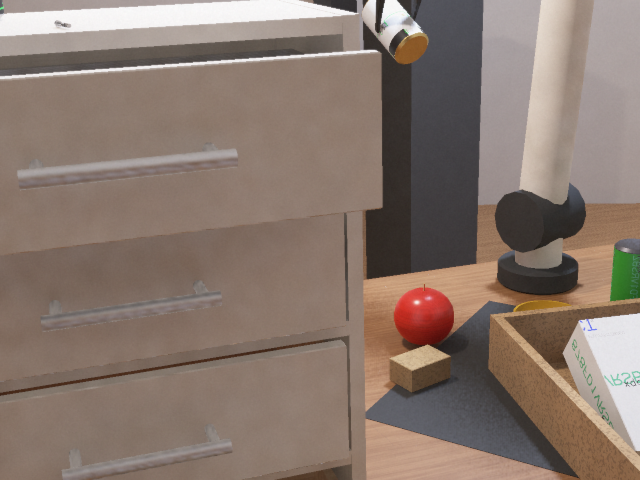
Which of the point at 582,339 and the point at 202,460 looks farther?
the point at 582,339

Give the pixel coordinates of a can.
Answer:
(397,31)

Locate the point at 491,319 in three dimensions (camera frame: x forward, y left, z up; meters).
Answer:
(1.151, -0.215, -0.100)

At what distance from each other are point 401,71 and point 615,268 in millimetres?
1214

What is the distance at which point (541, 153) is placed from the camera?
4.441 feet

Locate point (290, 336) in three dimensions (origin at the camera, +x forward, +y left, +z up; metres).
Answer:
(0.713, 0.023, -0.075)

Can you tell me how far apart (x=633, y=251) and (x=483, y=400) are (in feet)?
0.953

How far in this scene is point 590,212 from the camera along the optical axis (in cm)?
408.5

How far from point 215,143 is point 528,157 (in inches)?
35.47

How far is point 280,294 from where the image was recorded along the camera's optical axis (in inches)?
27.03

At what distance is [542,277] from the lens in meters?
1.392

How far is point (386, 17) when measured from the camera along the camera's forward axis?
1.556m

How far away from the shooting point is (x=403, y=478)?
3.119 feet

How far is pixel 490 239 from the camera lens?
3777 millimetres

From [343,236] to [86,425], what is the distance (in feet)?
0.767

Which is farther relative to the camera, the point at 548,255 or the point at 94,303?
the point at 548,255

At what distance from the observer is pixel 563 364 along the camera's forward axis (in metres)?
1.175

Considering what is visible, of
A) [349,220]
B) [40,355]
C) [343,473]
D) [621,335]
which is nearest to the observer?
[40,355]
